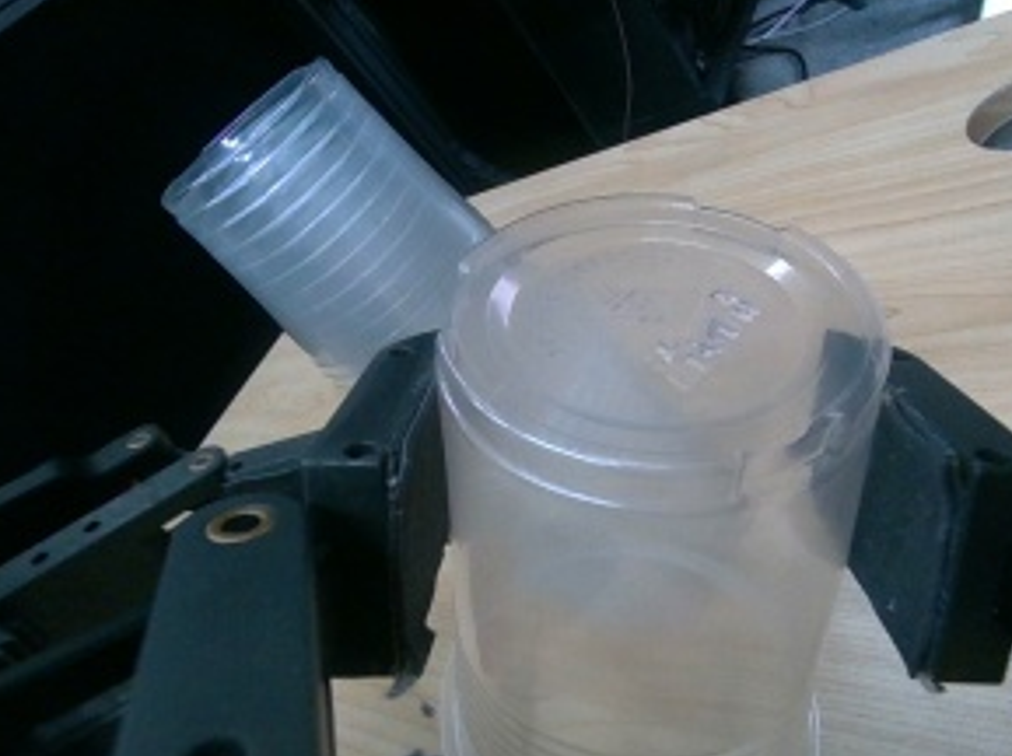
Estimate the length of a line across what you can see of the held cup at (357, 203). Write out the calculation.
Actual size ≈ 4.8 cm
Edge pixels: (260, 301), (411, 150)
Apparent size = √((411 - 260)² + (301 - 150)²) = 214 px
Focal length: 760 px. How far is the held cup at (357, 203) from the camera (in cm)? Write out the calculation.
Depth = focal length · actual size / apparent size = 760 · 4.8 / 214 = 17.0 cm
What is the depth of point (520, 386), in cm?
8.0
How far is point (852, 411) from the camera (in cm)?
7.9
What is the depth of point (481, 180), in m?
1.644
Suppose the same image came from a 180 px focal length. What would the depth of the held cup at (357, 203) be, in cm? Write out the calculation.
Depth = focal length · actual size / apparent size = 180 · 4.8 / 214 = 4.0 cm
